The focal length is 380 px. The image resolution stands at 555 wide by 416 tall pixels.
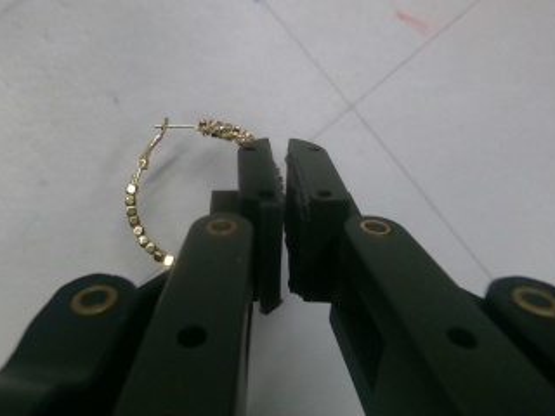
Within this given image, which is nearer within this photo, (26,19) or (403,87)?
(26,19)

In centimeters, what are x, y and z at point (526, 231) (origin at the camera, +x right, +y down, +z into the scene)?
(9.0, 0.9, 14.3)

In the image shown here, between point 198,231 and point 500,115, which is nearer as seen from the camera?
point 198,231

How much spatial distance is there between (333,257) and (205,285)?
36 mm

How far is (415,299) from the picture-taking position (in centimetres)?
6.2

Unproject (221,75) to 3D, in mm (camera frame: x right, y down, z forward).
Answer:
(-19, -44, 124)

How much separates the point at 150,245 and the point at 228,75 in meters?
0.061

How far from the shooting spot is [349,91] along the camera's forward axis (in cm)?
13.4

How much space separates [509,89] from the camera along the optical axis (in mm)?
148

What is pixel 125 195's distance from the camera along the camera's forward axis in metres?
0.113

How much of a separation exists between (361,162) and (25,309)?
0.378ft

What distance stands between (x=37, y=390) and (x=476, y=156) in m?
0.147

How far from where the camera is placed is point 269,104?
0.127m

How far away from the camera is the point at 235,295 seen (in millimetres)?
62

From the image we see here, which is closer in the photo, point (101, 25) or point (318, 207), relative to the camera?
point (318, 207)

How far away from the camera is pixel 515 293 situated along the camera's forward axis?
0.220 ft

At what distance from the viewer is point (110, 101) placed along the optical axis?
0.380 ft
